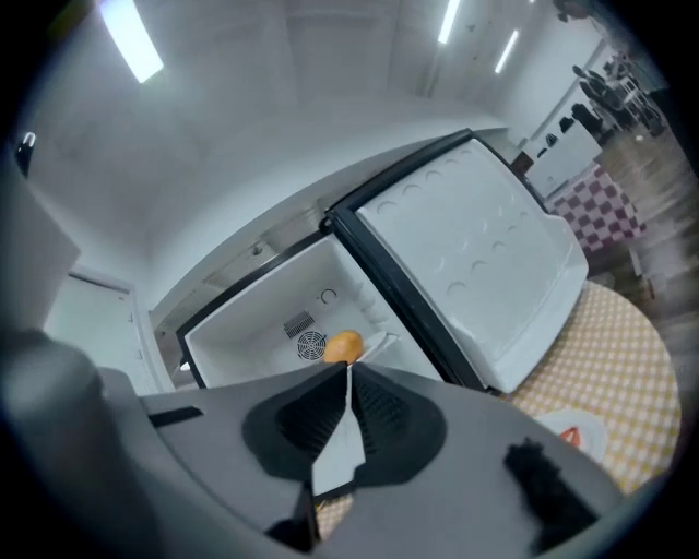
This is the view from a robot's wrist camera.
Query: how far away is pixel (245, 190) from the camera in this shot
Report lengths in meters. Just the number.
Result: 1.32
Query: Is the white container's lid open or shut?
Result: Open
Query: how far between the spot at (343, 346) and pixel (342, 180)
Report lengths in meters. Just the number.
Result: 1.67
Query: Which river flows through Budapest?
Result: The Danube flows through Budapest.
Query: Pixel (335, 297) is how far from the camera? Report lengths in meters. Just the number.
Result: 0.51
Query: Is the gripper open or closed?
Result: Closed or nearly closed
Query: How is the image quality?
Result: Slightly soft, with fisheye distortion
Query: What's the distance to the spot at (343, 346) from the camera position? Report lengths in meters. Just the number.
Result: 0.33
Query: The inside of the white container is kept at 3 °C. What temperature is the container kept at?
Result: The container is kept at 3 °C.
